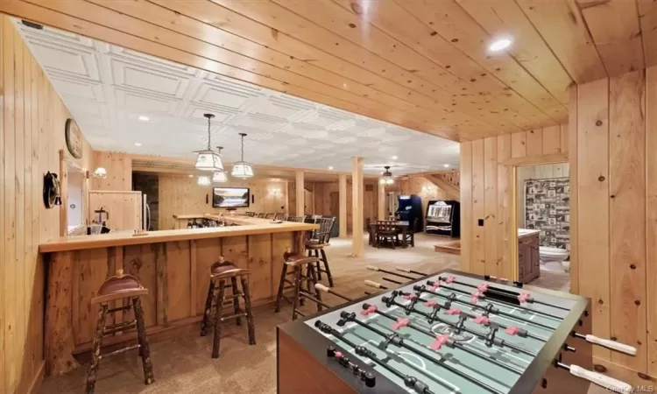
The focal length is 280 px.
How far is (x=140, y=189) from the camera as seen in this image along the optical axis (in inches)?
362

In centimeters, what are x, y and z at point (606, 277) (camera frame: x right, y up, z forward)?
(211, -61, 208)

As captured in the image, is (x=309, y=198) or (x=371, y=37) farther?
(x=309, y=198)

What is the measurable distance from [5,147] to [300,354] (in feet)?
6.21

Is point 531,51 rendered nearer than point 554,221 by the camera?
Yes

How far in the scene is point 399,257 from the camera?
6516 millimetres

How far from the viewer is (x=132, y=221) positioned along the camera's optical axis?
500 centimetres

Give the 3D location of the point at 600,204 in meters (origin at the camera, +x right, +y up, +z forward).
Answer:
(2.08, -0.06, 2.11)

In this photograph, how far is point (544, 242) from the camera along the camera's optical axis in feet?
20.3

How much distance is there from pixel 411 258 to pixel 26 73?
6.47 metres

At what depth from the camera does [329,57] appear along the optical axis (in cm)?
170

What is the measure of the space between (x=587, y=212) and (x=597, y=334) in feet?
3.11

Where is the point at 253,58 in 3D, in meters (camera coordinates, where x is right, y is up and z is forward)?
(-0.47, 0.87, 1.72)

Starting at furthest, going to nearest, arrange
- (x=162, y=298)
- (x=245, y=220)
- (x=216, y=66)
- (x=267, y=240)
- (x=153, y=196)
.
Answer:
(x=153, y=196) → (x=245, y=220) → (x=267, y=240) → (x=162, y=298) → (x=216, y=66)

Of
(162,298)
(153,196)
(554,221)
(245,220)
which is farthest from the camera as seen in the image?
(153,196)

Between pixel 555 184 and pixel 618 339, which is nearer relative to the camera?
pixel 618 339

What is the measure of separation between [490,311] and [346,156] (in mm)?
5205

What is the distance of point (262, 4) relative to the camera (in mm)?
1229

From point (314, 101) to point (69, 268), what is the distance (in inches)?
95.2

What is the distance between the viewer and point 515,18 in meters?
1.32

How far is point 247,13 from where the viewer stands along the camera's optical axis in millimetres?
1292

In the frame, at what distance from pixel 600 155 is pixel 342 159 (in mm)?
5141

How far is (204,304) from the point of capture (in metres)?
2.91
